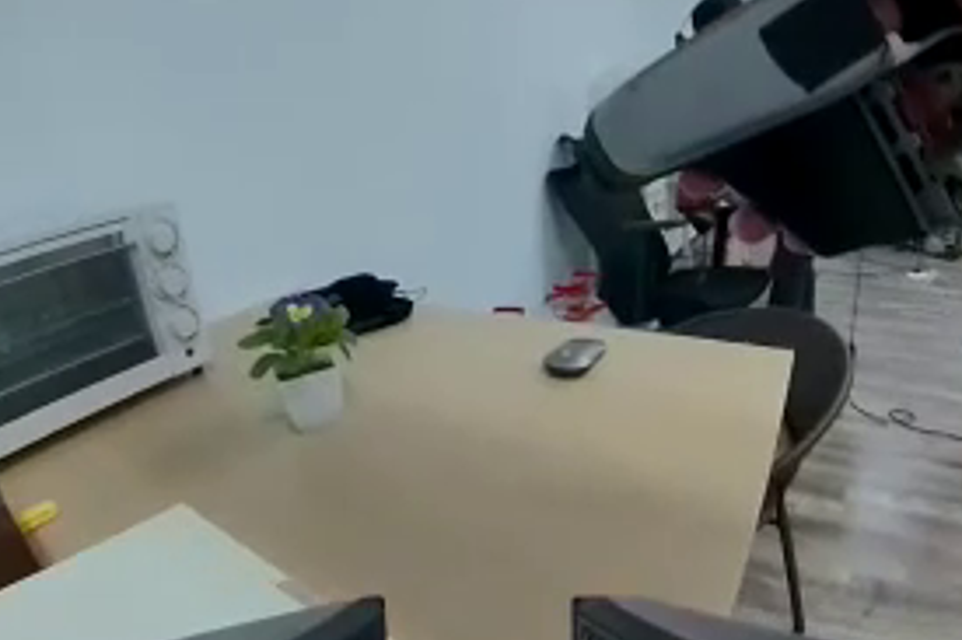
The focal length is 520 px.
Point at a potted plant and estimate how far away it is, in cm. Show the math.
Pixel: (302, 333)
Opposite edges: (273, 310), (340, 395)
Span in the image = sqrt((340 - 273)^2 + (395 - 310)^2) = 108 px
Real span ≈ 11.7 cm
Depth = focal length * real span / span in the image = 520 * 11.7 / 108 = 56.3 cm
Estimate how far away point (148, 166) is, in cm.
85.3
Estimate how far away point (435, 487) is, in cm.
45.0
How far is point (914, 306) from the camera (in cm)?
252.4
